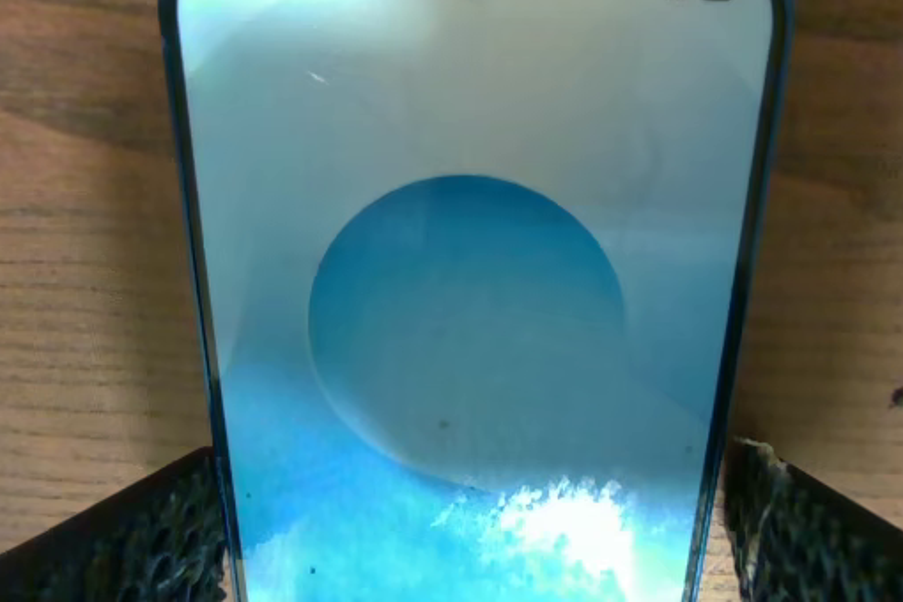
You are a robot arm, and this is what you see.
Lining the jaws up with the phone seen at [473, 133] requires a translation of 0 in left and 2 in up.
